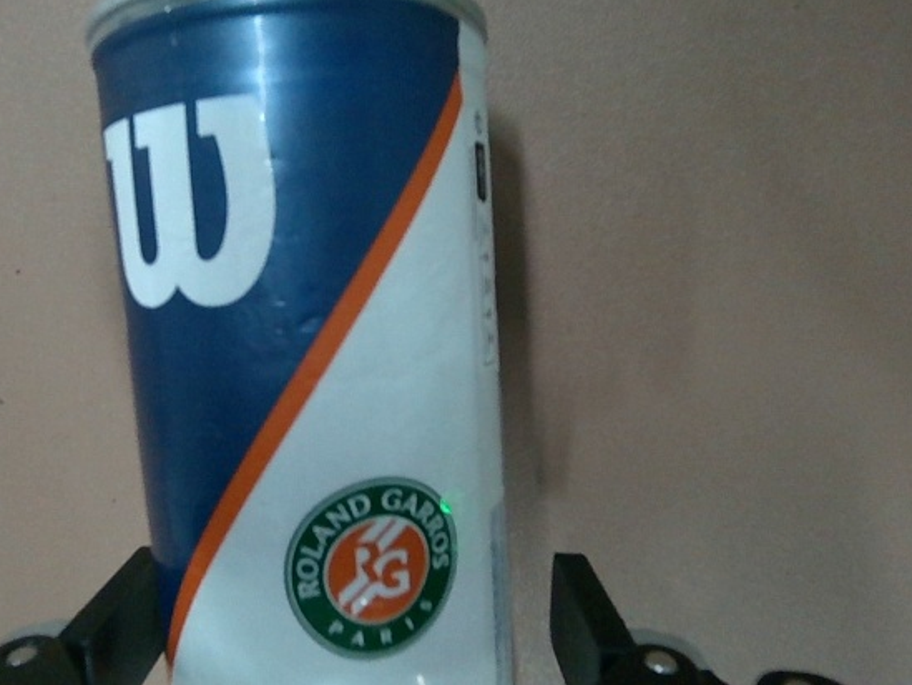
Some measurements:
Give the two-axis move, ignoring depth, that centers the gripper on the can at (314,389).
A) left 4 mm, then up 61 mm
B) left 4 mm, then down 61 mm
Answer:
A
